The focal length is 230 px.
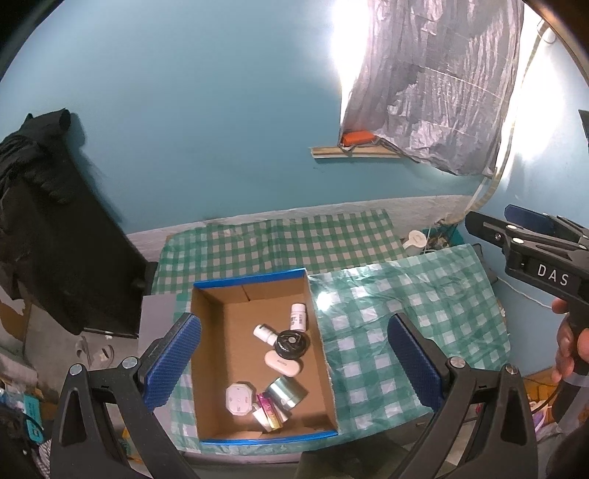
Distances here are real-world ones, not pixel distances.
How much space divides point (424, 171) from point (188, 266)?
47.61 inches

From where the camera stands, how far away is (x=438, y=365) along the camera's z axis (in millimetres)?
66

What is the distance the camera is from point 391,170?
0.907 meters

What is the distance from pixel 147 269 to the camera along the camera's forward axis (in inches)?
45.13

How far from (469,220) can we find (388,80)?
0.800 metres

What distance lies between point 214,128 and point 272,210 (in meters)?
0.474

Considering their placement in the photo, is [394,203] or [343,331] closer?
[343,331]

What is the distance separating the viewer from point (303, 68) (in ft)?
1.764

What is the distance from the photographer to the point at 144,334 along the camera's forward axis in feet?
1.435

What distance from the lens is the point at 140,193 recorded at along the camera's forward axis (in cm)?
81.3

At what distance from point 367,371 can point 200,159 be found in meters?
0.850

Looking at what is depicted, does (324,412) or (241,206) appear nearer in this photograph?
(324,412)

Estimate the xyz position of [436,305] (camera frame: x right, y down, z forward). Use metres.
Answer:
(0.359, 0.143, 0.471)

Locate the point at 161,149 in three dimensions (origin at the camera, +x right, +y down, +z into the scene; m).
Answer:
(-0.490, -0.368, 0.676)

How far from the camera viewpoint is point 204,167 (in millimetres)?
787

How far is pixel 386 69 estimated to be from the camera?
0.568 m

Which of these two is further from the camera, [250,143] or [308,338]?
[250,143]

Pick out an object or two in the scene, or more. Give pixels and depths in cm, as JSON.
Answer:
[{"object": "pink packet", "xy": [271, 409], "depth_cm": 33.0}, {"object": "small white tube", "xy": [265, 334], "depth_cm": 42.9}, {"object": "pale oval case", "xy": [282, 363], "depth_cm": 39.4}, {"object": "green checked cloth", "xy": [371, 335], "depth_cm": 44.4}, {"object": "round black case", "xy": [291, 343], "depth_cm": 40.2}, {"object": "white bottle", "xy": [297, 316], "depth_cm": 44.6}]
